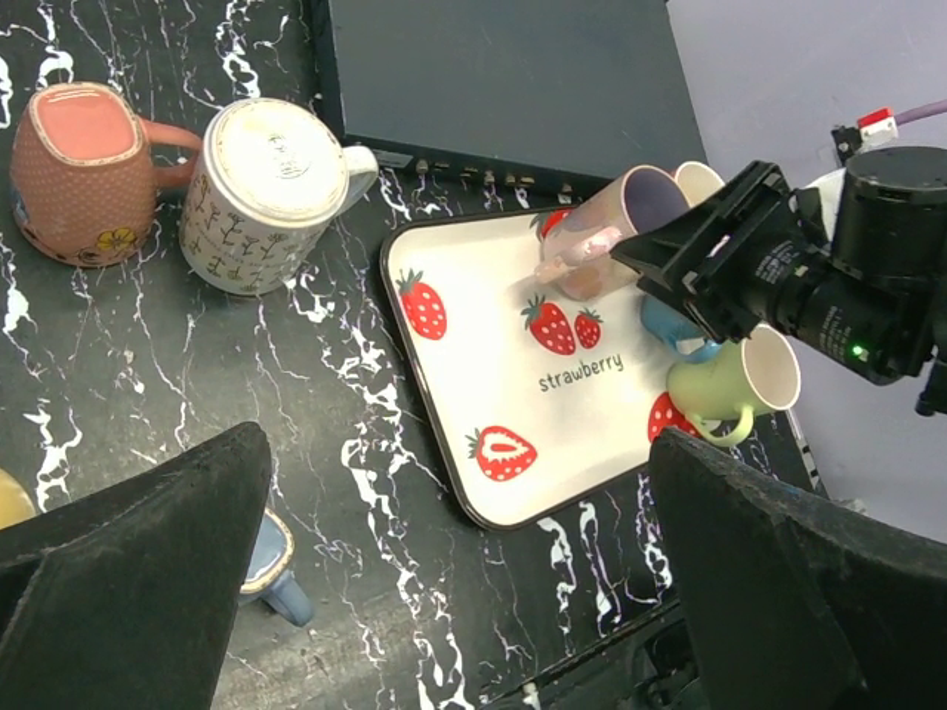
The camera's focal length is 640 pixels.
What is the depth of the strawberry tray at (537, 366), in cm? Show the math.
Real span ≈ 26.3 cm
Edges: (492, 217), (587, 492)
Apparent span = sqrt((587 - 492)^2 + (492 - 217)^2) = 291 px
Distance from the camera = focal length * real span / apparent span = 640 * 26.3 / 291 = 57.8 cm
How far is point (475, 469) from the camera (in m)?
0.52
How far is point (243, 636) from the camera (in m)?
0.40
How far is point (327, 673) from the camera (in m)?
0.42
